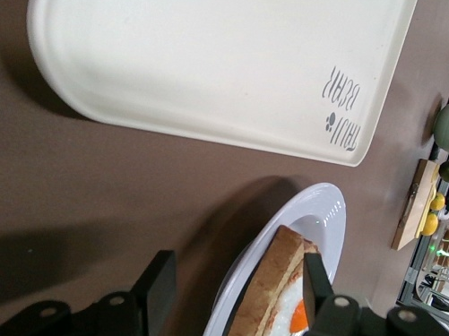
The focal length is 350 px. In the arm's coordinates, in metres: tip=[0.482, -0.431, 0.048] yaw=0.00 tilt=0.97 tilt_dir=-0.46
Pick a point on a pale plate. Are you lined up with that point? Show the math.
Pale plate: pixel (325, 211)
Where the gripper would land, going straight down: (162, 233)
Offset right in the image ≈ 0.147 m
Offset up in the image ≈ -0.060 m, after correcting for the viewing angle (in raw pixels, the point is above the landing spot)
Image right, in the arm's axes = (cos(yaw), sin(yaw)) = (cos(0.00), sin(0.00)) = (1.000, 0.000)
Image up, in the arm's axes = (-sin(yaw), cos(yaw)) = (0.000, 1.000)
Move = offset right × image right + offset up × image up = 0.147 × (1.000, 0.000) + (-0.060) × (0.000, 1.000) = (0.147, -0.060) m
Target = tip + move = (0.482, -0.431) + (0.147, -0.060) = (0.629, -0.491) m
Distance to move = √(0.147² + (-0.060)²) = 0.159 m
Lined up (within 0.02 m)? 0.159 ≥ 0.02, so no
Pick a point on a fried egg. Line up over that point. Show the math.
Fried egg: pixel (281, 322)
Where the gripper would land, going straight down: (162, 233)
Offset right in the image ≈ 0.059 m
Offset up in the image ≈ -0.103 m
Image right, in the arm's axes = (cos(yaw), sin(yaw)) = (cos(0.00), sin(0.00)) = (1.000, 0.000)
Image up, in the arm's axes = (-sin(yaw), cos(yaw)) = (0.000, 1.000)
Move = offset right × image right + offset up × image up = 0.059 × (1.000, 0.000) + (-0.103) × (0.000, 1.000) = (0.059, -0.103) m
Target = tip + move = (0.482, -0.431) + (0.059, -0.103) = (0.541, -0.534) m
Distance to move = √(0.059² + (-0.103)²) = 0.119 m
Lined up to begin with (within 0.02 m)? 0.119 ≥ 0.02, so no
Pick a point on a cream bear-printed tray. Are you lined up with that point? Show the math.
Cream bear-printed tray: pixel (221, 29)
Where the gripper would land, going straight down: (162, 233)
Offset right in the image ≈ 0.055 m
Offset up in the image ≈ 0.104 m
Image right, in the arm's axes = (cos(yaw), sin(yaw)) = (cos(0.00), sin(0.00)) = (1.000, 0.000)
Image up, in the arm's axes = (-sin(yaw), cos(yaw)) = (0.000, 1.000)
Move = offset right × image right + offset up × image up = 0.055 × (1.000, 0.000) + 0.104 × (0.000, 1.000) = (0.055, 0.104) m
Target = tip + move = (0.482, -0.431) + (0.055, 0.104) = (0.537, -0.327) m
Distance to move = √(0.055² + 0.104²) = 0.118 m
Lined up (within 0.02 m)? 0.118 ≥ 0.02, so no
